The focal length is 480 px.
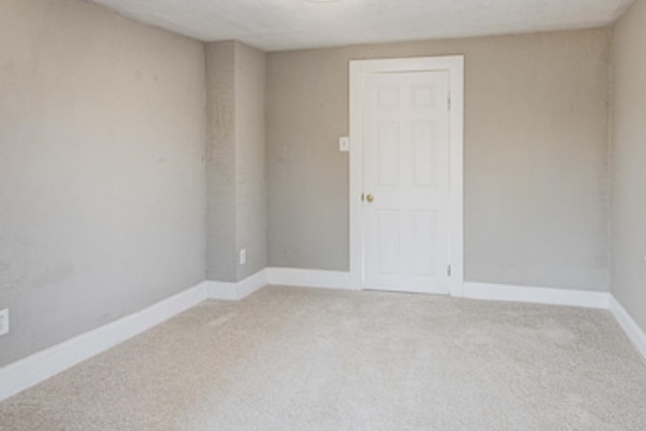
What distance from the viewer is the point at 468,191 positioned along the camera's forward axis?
13.2 ft

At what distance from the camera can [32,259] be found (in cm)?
284

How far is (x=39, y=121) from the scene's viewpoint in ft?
9.18

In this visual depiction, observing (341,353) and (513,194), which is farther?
(513,194)

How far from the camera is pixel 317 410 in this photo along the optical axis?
2.48 metres

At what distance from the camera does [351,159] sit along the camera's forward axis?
434 cm

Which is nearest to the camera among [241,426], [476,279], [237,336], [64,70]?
[241,426]

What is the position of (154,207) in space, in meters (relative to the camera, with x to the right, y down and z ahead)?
(-1.22, -0.07, 3.68)

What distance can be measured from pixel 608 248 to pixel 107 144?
12.3 ft

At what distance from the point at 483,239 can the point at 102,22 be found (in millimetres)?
3261

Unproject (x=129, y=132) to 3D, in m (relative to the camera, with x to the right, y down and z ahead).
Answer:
(-1.32, -0.58, 3.40)

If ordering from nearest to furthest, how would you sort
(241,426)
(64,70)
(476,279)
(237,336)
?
(241,426), (64,70), (237,336), (476,279)

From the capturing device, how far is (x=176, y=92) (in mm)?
3801

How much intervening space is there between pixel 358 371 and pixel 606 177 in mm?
2472

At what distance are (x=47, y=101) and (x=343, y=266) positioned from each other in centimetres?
266

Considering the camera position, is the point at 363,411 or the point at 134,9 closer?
the point at 363,411

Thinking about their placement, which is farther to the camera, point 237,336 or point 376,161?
point 376,161

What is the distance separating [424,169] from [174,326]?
7.63 feet

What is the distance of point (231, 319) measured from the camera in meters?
3.77

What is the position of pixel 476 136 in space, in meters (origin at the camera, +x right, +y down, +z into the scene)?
(1.30, -0.67, 3.93)

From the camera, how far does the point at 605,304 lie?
3.72 meters

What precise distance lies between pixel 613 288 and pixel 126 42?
4.00m

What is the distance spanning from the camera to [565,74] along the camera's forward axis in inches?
142
